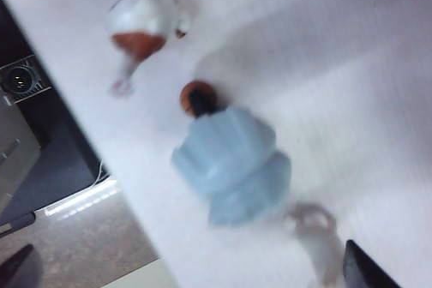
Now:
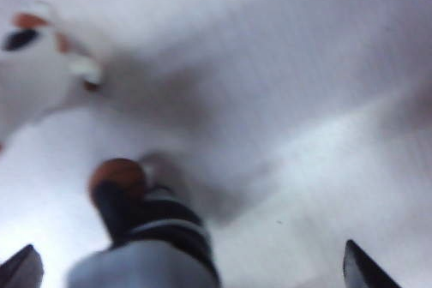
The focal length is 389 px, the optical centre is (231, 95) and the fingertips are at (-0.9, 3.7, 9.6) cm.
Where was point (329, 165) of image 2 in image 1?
[333, 98]
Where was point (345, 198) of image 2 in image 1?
[344, 123]
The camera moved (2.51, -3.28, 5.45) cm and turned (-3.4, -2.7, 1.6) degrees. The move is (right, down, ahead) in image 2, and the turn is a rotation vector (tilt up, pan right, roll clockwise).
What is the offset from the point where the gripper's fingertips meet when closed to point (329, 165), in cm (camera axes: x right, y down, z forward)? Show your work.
Same point in image 1: (333, 98)
Lens distortion: small
Corrected for the turn = (333, 98) rotated by (3.4, 2.7, -1.6) degrees = (353, 72)
Disparity in y = 72 - 165 = -93 px
Pixels from centre = 72 - 95 = -23 px
Depth = (focal length * move down - pixels from centre * move ahead) / disparity = (389 * (-3.28) - (-23) * 5.45) / (-93) = (-1275.92 - (-125.35)) / (-93) = -1150.57 / (-93) = 12.4 cm
Right of the camera = (x - centre x) * depth / focal length = (329 - 231) * 12.4 / 389 = 3.1 cm
Down from the camera = (y - centre y) * depth / focal length = (165 - 95) * 12.4 / 389 = 2.2 cm
From the fingertips = (right, down, depth) - fingertips = (3.1, 2.2, 12.4) - (-0.9, 3.7, 9.6) = (4.0, -1.5, 2.8) cm
Between the fingers? no
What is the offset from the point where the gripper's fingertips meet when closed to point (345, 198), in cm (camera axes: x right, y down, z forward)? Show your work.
Same point in image 1: (344, 123)
Lens distortion: small
Corrected for the turn = (344, 123) rotated by (3.4, 2.7, -1.6) degrees = (364, 97)
Disparity in y = 97 - 198 = -101 px
Pixels from centre = 97 - 95 = 2 px
Depth = (focal length * move down - pixels from centre * move ahead) / disparity = (389 * (-3.28) - 2 * 5.45) / (-101) = (-1275.92 - 10.9) / (-101) = -1286.82 / (-101) = 12.7 cm
Right of the camera = (x - centre x) * depth / focal length = (345 - 231) * 12.7 / 389 = 3.7 cm
Down from the camera = (y - centre y) * depth / focal length = (198 - 95) * 12.7 / 389 = 3.4 cm
From the fingertips = (right, down, depth) - fingertips = (3.7, 3.4, 12.7) - (-0.9, 3.7, 9.6) = (4.6, -0.3, 3.1) cm
Between the fingers? no
